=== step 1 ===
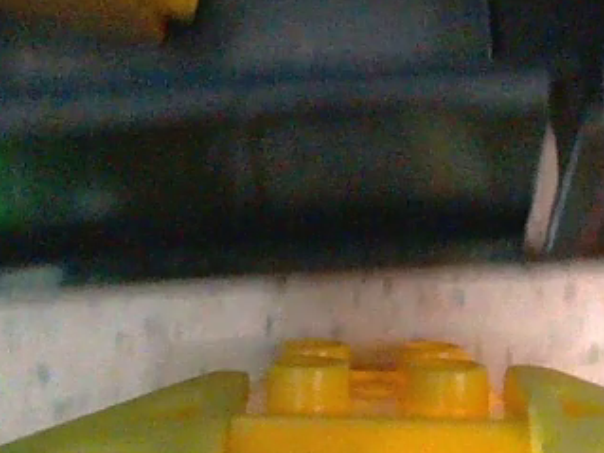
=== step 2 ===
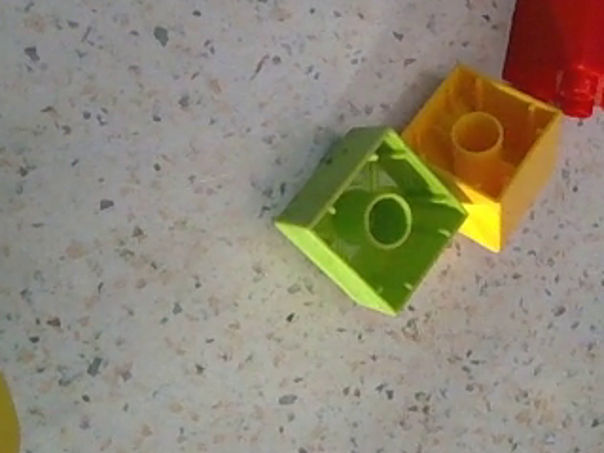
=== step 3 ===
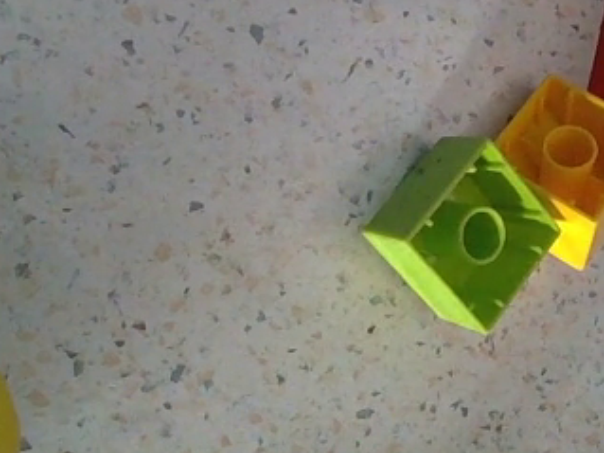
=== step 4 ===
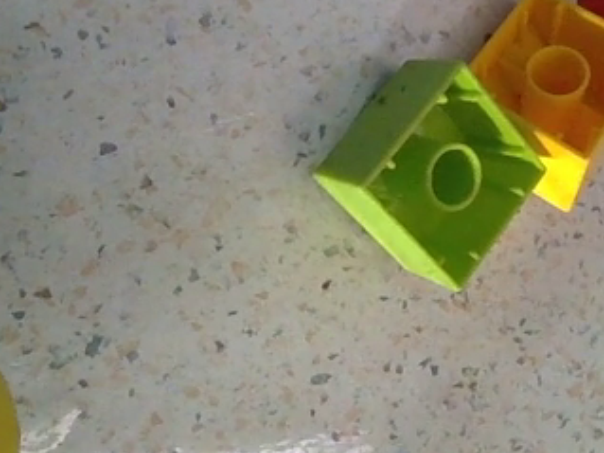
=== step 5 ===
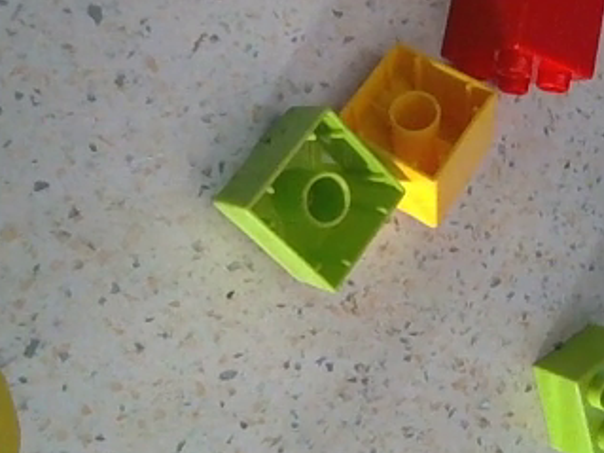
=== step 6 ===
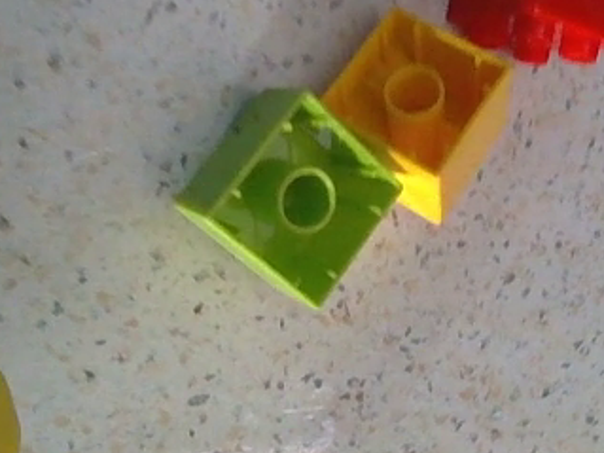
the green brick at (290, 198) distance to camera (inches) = 5.9
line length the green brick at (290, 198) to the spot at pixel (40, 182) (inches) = 1.9
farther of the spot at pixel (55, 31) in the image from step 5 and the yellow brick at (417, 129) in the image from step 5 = yellow brick at (417, 129) in the image from step 5
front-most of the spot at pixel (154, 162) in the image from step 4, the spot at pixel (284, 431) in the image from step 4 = spot at pixel (154, 162) in the image from step 4
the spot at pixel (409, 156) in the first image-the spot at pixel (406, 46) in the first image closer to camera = spot at pixel (409, 156) in the first image
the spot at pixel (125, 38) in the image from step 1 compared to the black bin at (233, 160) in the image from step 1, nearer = black bin at (233, 160) in the image from step 1
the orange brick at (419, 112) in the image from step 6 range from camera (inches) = 6.3
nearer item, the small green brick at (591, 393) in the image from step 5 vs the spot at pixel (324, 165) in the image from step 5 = spot at pixel (324, 165) in the image from step 5
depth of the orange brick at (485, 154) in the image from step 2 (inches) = 7.1
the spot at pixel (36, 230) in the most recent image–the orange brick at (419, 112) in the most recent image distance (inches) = 3.2
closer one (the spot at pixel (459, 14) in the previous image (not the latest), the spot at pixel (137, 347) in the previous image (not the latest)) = spot at pixel (137, 347) in the previous image (not the latest)
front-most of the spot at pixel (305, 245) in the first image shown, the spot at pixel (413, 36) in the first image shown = spot at pixel (305, 245) in the first image shown
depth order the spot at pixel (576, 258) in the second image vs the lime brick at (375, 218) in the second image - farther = spot at pixel (576, 258) in the second image
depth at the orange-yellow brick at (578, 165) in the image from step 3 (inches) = 7.0
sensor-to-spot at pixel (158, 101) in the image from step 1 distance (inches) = 2.7
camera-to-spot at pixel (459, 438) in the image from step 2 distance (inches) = 8.3
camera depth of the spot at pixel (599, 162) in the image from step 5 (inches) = 9.9
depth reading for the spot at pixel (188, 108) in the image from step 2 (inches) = 6.8
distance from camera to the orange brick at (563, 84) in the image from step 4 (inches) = 5.9
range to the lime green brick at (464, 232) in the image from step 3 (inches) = 6.6
